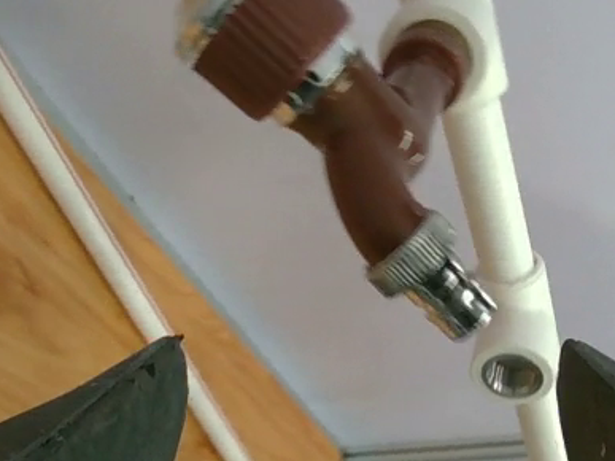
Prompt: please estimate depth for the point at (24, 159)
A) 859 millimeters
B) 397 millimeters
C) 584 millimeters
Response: C

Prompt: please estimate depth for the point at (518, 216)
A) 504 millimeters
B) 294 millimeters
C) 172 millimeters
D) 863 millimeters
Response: B

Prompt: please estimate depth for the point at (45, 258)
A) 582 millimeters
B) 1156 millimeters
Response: A

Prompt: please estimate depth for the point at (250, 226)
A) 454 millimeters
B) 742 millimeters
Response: B

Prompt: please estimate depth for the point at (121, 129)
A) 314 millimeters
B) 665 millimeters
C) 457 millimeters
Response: B

